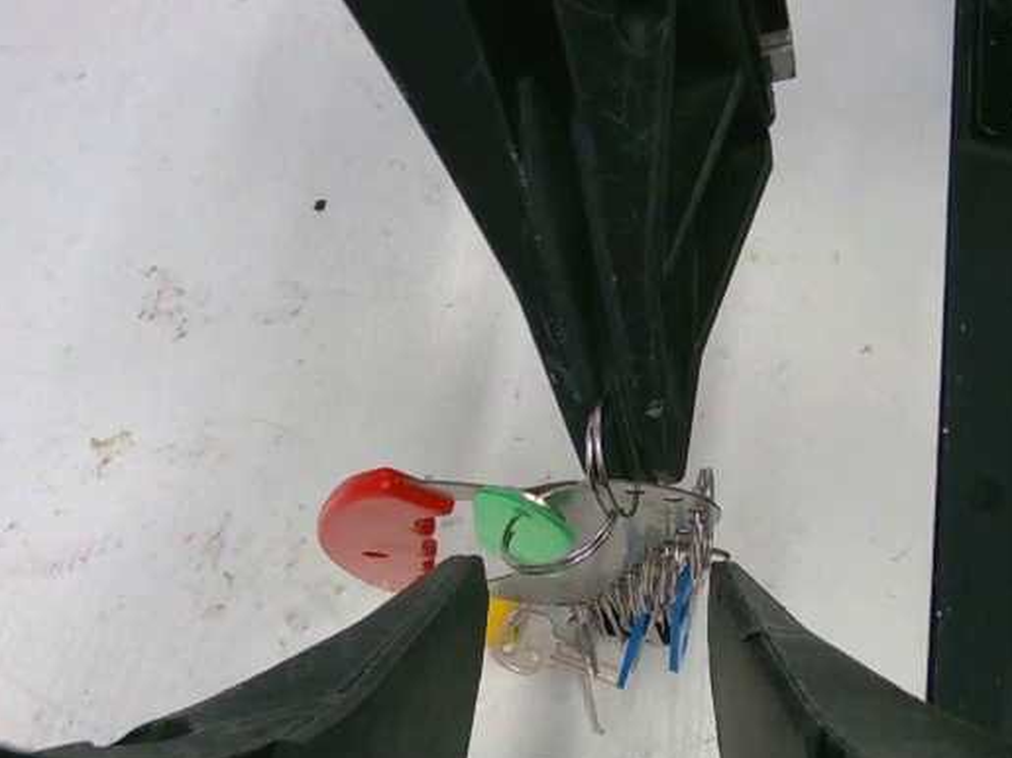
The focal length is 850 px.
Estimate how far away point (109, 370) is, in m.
0.350
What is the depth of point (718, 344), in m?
0.394
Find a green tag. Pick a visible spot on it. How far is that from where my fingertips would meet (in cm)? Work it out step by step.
Where the fingertips would meet: at (594, 576), depth ≈ 14.9 cm
Green tag: at (545, 539), depth ≈ 16.9 cm
Ahead = object depth - fingertip depth = 16.9 - 14.9 = 2.0 cm
Right of the fingertips ≈ -1.0 cm
Down from the fingertips ≈ -0.5 cm
Total distance = √(ahead² + right² + down²) = √(2.0² + (-1.0)² + (-0.5)²) = 2.3 cm
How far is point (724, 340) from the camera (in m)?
0.395
